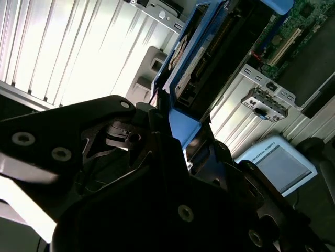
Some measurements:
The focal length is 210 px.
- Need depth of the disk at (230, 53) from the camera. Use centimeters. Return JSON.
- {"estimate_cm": 12.2}
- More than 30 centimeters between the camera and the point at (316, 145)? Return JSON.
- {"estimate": true}
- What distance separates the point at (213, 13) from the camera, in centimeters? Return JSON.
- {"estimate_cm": 13.2}
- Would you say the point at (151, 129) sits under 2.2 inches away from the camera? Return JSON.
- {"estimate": false}
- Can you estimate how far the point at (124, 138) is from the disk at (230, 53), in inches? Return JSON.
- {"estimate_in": 3.1}
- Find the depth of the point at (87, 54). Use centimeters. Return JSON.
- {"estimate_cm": 47.1}
